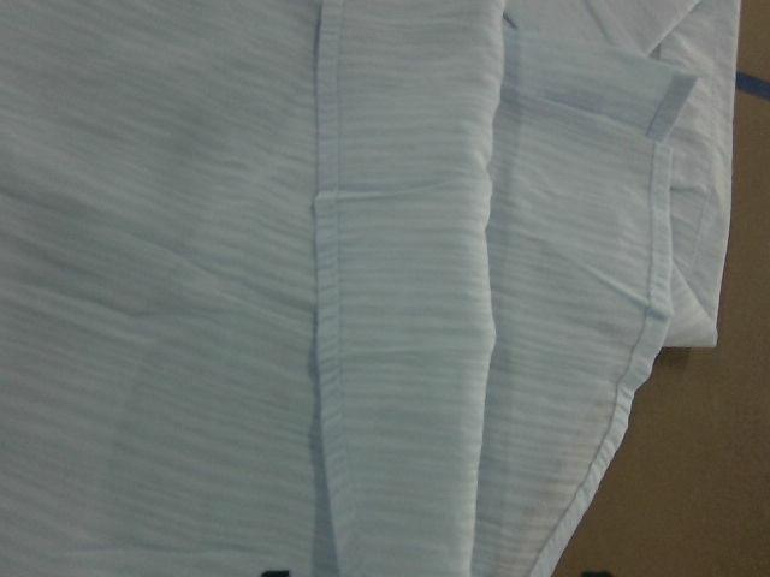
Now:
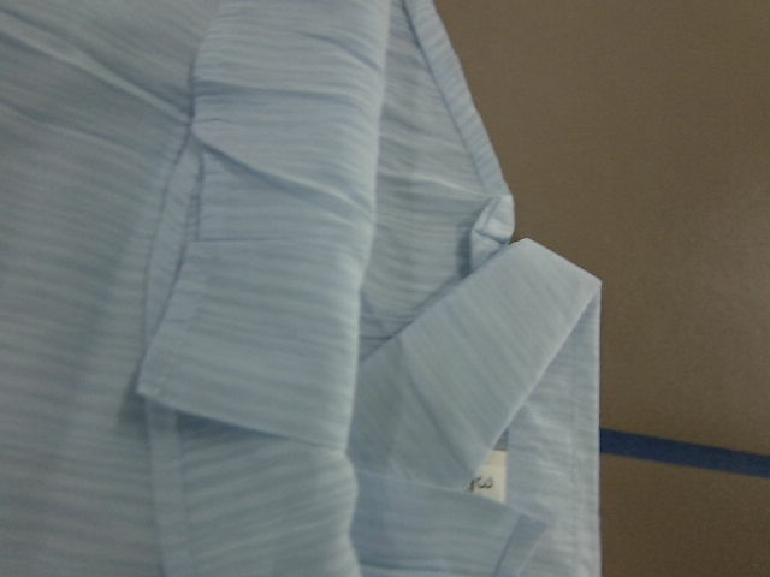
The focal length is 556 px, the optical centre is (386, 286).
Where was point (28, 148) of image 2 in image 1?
out of view
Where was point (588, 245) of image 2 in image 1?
out of view
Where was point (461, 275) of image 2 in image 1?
out of view
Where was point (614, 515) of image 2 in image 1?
[745, 132]
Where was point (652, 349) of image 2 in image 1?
out of view
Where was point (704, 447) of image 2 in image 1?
out of view
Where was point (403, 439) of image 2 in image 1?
[577, 32]
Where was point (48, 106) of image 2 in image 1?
out of view
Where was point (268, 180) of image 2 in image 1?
out of view
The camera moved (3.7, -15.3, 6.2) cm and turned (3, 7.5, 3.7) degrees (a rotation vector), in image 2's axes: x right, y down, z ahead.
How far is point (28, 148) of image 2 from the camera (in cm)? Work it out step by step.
In image 1: out of view, so can't triangulate
Estimated depth ≈ 17.7 cm
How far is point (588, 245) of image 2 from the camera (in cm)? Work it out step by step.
In image 1: out of view, so can't triangulate
Estimated depth ≈ 24.7 cm
